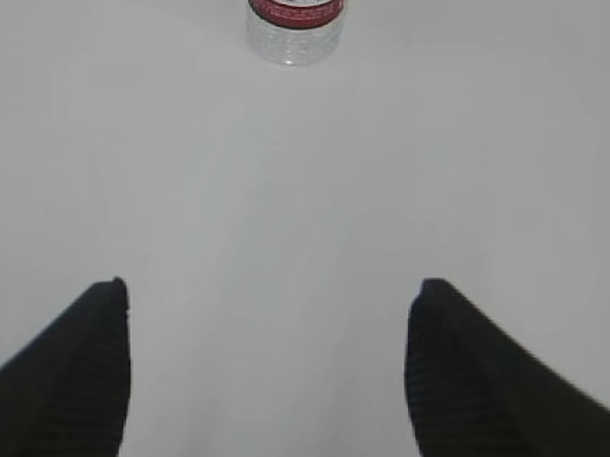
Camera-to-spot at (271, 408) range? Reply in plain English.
I'd say 0.331 m.

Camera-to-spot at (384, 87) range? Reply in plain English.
I'd say 0.437 m.

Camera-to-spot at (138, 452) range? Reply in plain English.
I'd say 0.315 m.

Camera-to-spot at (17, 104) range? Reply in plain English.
I'd say 0.402 m.

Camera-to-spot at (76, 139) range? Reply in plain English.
I'd say 0.393 m.

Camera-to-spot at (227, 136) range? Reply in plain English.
I'd say 0.406 m.

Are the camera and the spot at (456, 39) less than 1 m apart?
Yes

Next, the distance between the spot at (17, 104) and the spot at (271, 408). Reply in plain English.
Best guess: 0.233 m.

